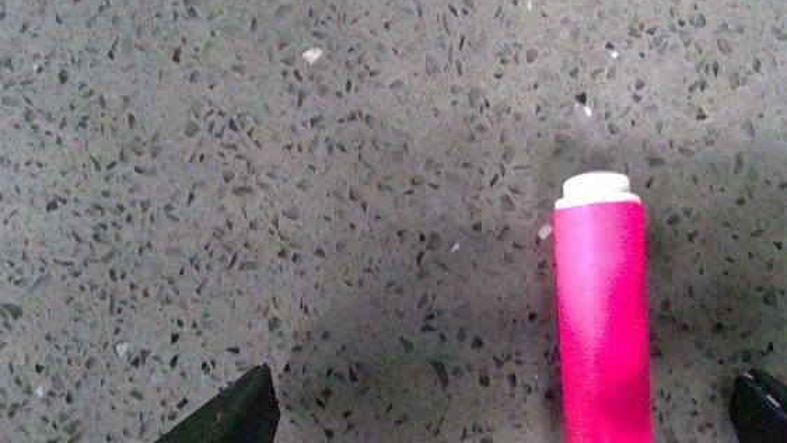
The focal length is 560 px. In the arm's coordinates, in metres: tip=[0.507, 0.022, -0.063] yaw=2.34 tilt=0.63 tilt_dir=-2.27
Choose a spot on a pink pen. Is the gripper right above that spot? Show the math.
Pink pen: at (598, 216)
Spot straight below the gripper: (492, 382)
Error right in the picture ≈ 0.017 m
Error up in the picture ≈ 0.029 m
Picture right, in the arm's axes = (cos(yaw), sin(yaw)) = (cos(2.34), sin(2.34)) = (-0.696, 0.718)
Picture up, in the arm's axes = (-sin(yaw), cos(yaw)) = (-0.718, -0.696)
Move = error right × picture right + error up × picture up = 0.017 × (-0.696, 0.718) + 0.029 × (-0.718, -0.696) = (-0.033, -0.008) m
New position = tip + move = (0.507, 0.022) + (-0.033, -0.008) = (0.474, 0.014) m
Distance to move = √((-0.033)² + (-0.008)²) = 0.034 m
Lined up (within 0.02 m)? 0.034 ≥ 0.02, so no
